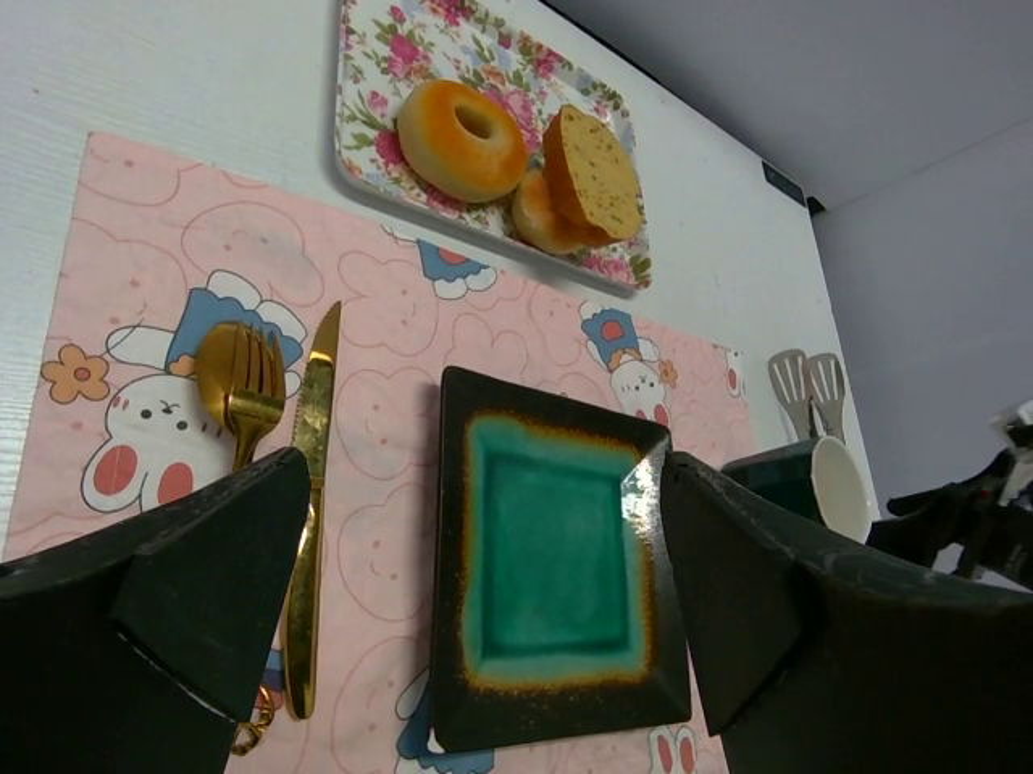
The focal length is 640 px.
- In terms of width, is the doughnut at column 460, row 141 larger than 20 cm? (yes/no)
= no
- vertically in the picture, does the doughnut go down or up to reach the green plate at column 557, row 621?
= down
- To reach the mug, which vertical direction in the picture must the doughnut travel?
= down
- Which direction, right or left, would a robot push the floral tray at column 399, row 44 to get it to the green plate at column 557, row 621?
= right
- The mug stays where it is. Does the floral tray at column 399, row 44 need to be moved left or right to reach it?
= right
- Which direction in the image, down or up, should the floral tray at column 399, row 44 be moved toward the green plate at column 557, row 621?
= down
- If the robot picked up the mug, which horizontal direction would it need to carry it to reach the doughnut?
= left
